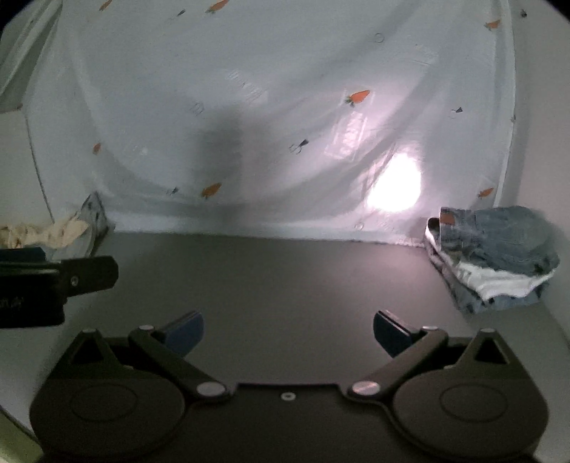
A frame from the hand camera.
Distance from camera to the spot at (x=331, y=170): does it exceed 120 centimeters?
No.
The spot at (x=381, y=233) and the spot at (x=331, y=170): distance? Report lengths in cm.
25.7 centimeters.
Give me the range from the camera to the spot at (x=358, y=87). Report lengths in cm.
61.6 centimeters.
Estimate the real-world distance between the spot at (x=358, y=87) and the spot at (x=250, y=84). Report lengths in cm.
29.1 centimeters.
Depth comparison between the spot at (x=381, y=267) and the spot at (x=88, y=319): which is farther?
The spot at (x=381, y=267).
